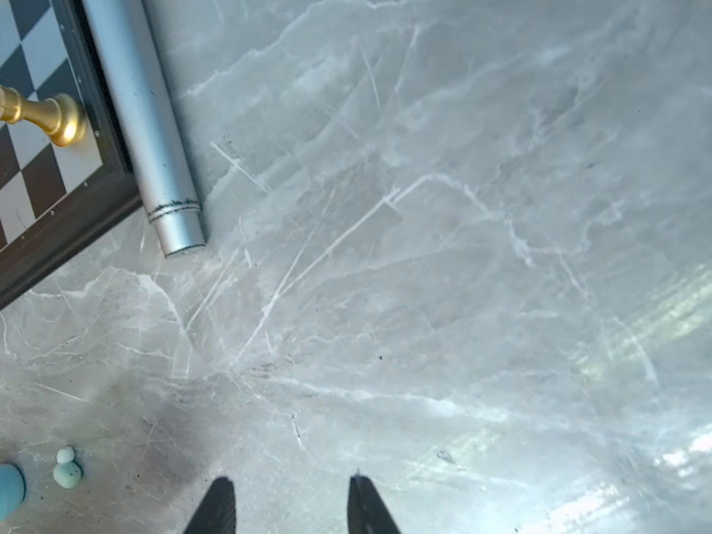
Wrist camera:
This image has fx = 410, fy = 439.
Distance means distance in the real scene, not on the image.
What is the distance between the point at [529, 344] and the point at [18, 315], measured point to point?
14.8 in
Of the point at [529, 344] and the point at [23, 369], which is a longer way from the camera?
the point at [23, 369]
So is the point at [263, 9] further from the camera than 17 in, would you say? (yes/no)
no
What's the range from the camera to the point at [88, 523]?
11.2 in
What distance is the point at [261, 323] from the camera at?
9.2 in
